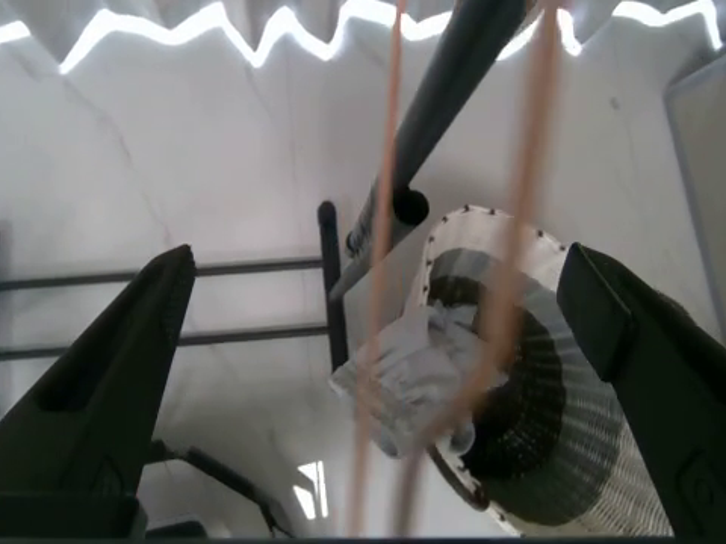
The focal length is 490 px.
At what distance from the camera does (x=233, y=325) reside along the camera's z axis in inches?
40.59

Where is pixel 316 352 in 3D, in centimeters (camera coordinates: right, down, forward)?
(-10.1, 17.4, 104.9)

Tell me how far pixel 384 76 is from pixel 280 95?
24.9 centimetres

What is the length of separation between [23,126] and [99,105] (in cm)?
16.6

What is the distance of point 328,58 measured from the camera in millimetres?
1122

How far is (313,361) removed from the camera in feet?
3.433

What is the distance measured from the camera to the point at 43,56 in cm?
103.0

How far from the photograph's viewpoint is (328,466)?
1.028m

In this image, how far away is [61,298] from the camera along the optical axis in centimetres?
98.8

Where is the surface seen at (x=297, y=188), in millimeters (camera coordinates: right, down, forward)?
(-149, -189, 1082)

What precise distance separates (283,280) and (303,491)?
450mm

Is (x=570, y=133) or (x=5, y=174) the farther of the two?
(x=570, y=133)

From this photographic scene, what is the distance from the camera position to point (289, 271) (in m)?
1.059

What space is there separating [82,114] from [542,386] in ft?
3.711

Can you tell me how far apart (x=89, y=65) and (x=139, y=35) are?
5.10 inches

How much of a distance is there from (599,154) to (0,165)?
1.367 m

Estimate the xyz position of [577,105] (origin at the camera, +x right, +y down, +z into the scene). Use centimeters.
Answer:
(52.2, -40.9, 120.5)

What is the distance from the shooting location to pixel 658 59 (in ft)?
4.080

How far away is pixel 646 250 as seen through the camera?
46.48 inches

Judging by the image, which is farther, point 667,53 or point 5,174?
point 667,53

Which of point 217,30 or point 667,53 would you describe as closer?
point 217,30
